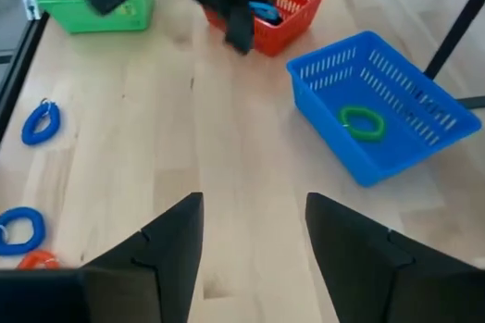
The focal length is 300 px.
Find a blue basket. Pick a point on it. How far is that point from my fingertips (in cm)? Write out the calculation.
Where the fingertips would meet: pixel (260, 205), depth: about 10.9 cm
Blue basket: pixel (356, 73), depth: about 36.3 cm
Ahead = object depth - fingertip depth = 36.3 - 10.9 = 25.4 cm
Right of the fingertips: about 14.2 cm
Down from the fingertips: about -11.6 cm
Distance = sqrt(ahead^2 + right^2 + down^2) = sqrt(25.4^2 + 14.2^2 + (-11.6)^2) = 31.3 cm
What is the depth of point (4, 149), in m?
0.35
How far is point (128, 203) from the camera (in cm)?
30.3
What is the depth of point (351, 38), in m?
0.33
